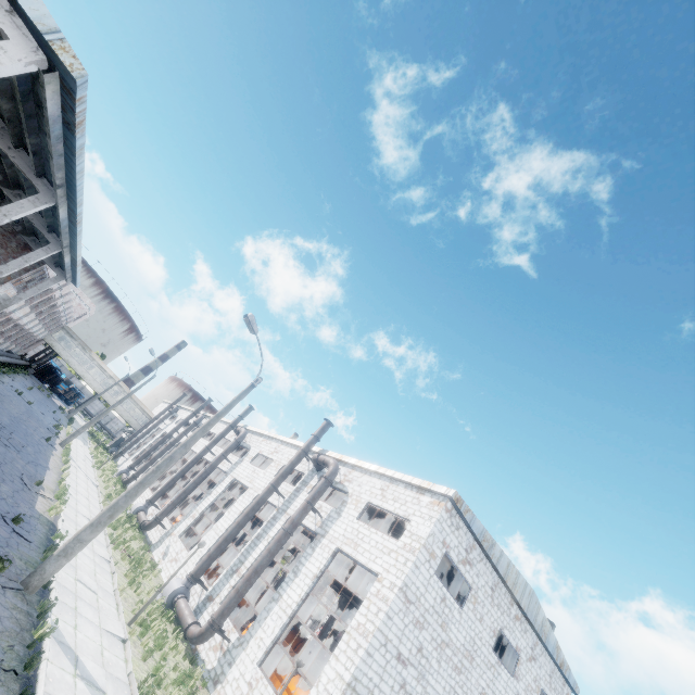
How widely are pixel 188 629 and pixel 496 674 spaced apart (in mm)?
14652

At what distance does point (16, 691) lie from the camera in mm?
6863

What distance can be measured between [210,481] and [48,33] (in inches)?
1204

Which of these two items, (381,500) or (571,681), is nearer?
(381,500)

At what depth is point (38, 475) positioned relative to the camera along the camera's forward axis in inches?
725

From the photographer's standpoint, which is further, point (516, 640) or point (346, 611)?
point (346, 611)

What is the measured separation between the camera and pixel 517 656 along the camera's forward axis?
18094mm

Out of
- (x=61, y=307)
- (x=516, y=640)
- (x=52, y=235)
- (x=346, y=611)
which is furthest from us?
(x=61, y=307)

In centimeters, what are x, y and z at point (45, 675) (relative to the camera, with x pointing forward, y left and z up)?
(751, 653, -710)

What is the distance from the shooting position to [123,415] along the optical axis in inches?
2222

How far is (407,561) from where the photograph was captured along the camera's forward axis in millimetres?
13820

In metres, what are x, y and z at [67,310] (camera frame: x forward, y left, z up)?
(40.84, 32.87, 4.40)

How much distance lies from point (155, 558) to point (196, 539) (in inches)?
237

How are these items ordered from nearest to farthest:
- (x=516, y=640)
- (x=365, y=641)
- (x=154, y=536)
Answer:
(x=365, y=641) < (x=516, y=640) < (x=154, y=536)

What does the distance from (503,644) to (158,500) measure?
97.0 ft

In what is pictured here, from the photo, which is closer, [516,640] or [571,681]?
[516,640]

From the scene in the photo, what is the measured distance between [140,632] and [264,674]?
16.1ft

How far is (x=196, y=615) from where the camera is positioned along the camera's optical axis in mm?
17438

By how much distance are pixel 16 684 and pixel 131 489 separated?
4853 mm

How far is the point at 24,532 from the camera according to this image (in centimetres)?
1211

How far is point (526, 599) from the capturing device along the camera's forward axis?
18.2 metres

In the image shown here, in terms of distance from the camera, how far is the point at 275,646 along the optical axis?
46.3ft

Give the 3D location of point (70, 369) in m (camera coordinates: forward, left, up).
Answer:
(75.38, 60.18, -4.83)
